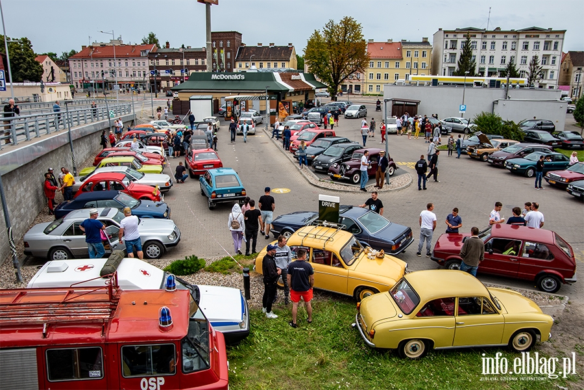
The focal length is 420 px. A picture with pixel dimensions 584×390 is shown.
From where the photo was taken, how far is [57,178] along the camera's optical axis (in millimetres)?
18719

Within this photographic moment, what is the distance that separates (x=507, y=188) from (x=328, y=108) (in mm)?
31037

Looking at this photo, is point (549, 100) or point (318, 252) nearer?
point (318, 252)

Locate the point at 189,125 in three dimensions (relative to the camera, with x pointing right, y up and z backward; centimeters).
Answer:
(-1016, 689, -4162)

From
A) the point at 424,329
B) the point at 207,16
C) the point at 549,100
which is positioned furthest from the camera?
the point at 207,16

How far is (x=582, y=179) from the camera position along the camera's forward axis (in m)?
19.8

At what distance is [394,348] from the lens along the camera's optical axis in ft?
23.7

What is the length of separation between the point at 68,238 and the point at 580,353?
12.3 metres

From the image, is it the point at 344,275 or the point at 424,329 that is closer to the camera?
the point at 424,329

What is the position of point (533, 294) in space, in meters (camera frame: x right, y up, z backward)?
(5.84, -2.40, -10.22)

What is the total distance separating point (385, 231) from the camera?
1191 centimetres

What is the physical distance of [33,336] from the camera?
4.73 m

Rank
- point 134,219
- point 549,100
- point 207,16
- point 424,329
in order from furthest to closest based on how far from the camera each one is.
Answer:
point 207,16
point 549,100
point 134,219
point 424,329

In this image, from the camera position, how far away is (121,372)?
4.90 meters

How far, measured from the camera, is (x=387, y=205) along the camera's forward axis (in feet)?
57.2

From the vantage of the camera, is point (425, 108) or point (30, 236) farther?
point (425, 108)

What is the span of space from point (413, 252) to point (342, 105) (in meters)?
44.3

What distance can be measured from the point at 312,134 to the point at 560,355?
21109 mm

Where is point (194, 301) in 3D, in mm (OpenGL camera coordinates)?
(-1428, -1571, -6203)

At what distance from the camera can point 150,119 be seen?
156ft

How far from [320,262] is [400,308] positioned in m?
2.47

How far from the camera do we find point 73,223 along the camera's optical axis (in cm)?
1185

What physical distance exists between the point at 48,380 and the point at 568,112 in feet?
269
